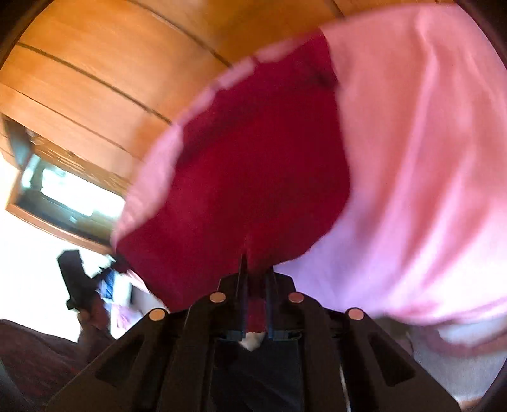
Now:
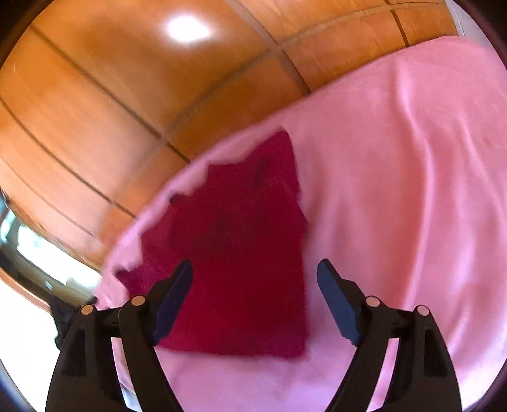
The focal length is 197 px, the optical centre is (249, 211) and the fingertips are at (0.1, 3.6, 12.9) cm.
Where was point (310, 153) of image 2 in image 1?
[342, 52]
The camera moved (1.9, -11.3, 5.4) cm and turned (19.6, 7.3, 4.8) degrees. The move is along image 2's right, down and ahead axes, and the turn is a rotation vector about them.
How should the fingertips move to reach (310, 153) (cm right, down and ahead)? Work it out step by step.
In image 1: (342, 52)
Lens distortion: too large to triangulate
Estimated depth ≈ 27.0 cm
Right of the camera ≈ 8.8 cm
Down from the camera ≈ -8.4 cm
Offset = (right, down, depth) - fingertips = (8.8, -8.4, 27.0) - (0.1, 3.6, 12.9) = (8.7, -12.0, 14.1) cm
Between the fingers? no
